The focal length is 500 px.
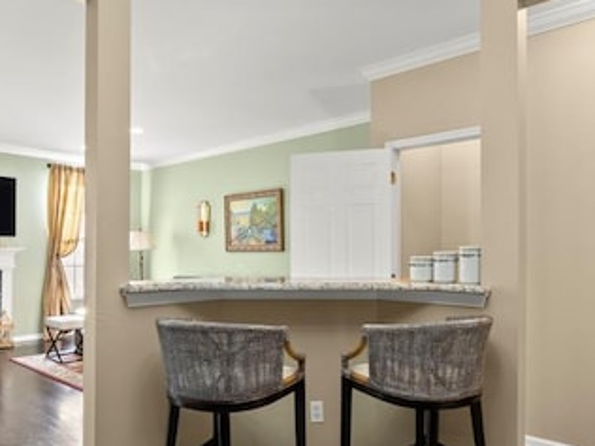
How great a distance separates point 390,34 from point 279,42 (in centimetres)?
78

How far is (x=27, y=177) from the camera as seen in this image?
22.6 feet

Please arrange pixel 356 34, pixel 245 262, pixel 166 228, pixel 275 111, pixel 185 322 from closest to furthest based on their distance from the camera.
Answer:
1. pixel 185 322
2. pixel 356 34
3. pixel 275 111
4. pixel 245 262
5. pixel 166 228

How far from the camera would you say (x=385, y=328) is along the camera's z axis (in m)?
1.92

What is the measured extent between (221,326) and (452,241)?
10.4ft

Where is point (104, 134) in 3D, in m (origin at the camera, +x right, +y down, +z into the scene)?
(-0.85, -0.38, 2.20)

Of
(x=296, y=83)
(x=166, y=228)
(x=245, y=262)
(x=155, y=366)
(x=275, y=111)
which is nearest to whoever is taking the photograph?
(x=155, y=366)

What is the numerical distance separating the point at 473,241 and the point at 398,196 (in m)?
1.01

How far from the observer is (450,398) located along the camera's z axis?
1914 millimetres

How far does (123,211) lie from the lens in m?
2.27

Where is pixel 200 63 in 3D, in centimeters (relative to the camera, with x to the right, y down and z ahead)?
(-78, -126, 405)

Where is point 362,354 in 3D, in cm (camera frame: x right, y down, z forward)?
(32, 66, 249)

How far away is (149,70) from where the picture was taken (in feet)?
13.7

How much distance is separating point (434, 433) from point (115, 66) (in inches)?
79.9

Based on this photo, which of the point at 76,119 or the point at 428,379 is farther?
the point at 76,119

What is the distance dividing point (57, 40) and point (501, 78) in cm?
293

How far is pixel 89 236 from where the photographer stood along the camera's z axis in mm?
2153

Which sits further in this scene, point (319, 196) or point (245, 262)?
point (245, 262)

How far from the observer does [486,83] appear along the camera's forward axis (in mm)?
2405

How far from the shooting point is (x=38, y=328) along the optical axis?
6.84 m

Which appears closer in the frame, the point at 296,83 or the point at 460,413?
the point at 460,413

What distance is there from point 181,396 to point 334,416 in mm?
1015

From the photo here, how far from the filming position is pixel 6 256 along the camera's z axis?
645 centimetres
